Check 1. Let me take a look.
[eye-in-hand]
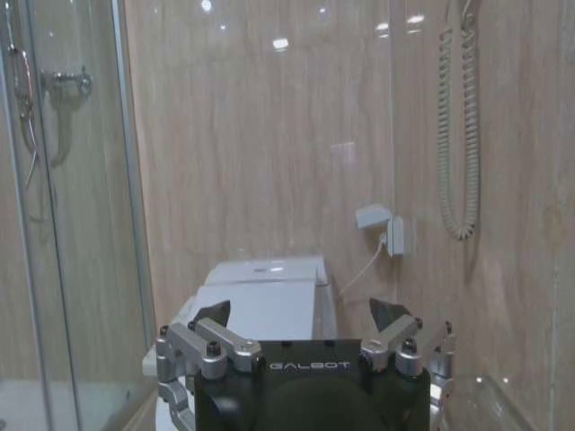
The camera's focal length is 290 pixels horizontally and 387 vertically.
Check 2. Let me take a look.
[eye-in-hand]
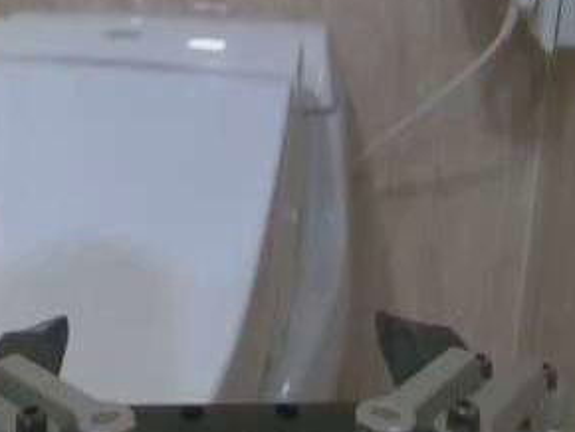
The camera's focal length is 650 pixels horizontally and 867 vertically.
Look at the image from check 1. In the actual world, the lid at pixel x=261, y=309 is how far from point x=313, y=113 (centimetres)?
63.0 cm
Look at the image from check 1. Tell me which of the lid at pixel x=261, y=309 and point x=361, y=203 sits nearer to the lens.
The lid at pixel x=261, y=309
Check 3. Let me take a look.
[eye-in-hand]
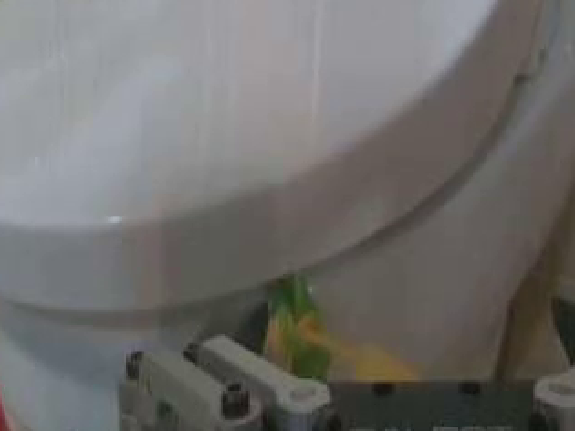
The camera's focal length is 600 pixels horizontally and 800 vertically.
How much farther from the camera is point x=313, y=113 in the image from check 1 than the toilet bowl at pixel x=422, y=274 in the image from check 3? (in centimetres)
80.2 cm
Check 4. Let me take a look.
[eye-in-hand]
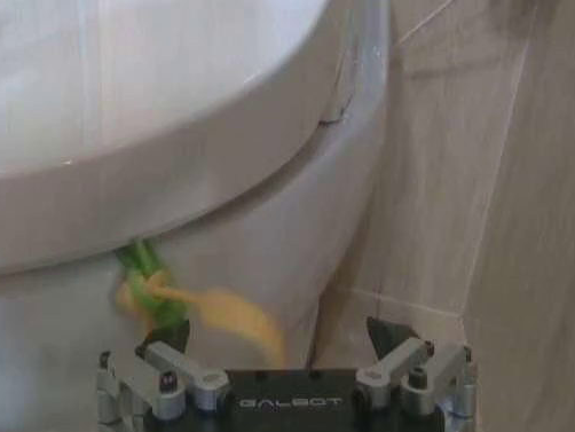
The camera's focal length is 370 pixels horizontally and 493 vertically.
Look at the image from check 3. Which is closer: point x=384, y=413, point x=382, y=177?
Point x=384, y=413
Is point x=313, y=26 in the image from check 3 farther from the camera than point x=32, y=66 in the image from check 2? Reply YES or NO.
NO
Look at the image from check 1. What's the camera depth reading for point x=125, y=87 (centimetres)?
121.9 cm
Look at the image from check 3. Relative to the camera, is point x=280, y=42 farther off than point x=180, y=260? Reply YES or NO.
YES
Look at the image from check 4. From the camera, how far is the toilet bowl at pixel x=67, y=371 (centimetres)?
19.9 cm
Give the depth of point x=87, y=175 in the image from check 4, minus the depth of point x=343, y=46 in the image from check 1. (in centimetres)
-95.4 cm
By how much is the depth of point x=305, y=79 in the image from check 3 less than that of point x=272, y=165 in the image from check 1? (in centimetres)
86.2 cm
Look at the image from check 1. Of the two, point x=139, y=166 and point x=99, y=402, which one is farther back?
Point x=139, y=166
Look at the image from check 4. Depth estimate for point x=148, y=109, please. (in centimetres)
21.1 cm
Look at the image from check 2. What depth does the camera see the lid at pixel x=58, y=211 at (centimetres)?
48.9 cm
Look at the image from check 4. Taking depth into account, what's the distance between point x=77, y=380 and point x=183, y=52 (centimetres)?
17.7 cm
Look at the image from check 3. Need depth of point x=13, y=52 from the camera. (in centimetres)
40.1 cm
